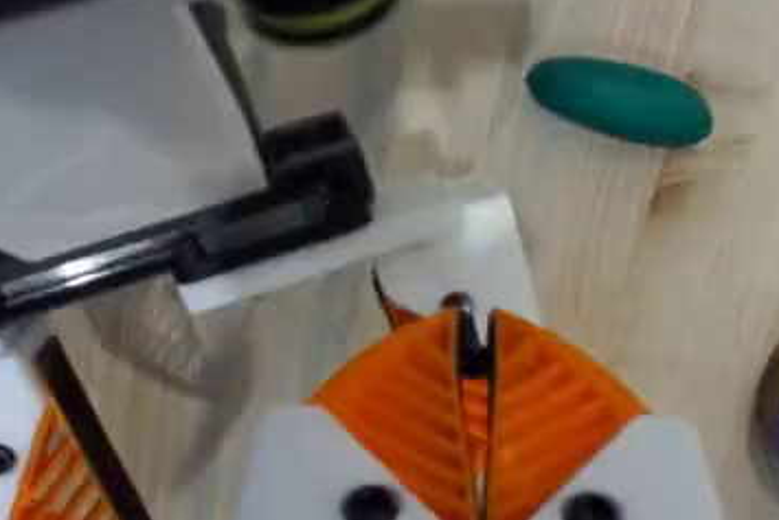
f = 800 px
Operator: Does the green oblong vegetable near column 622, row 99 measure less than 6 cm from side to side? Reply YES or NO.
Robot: YES
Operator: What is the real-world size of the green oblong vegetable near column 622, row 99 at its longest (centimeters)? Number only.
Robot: 8.9
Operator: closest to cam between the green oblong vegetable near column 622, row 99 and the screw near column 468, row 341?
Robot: screw
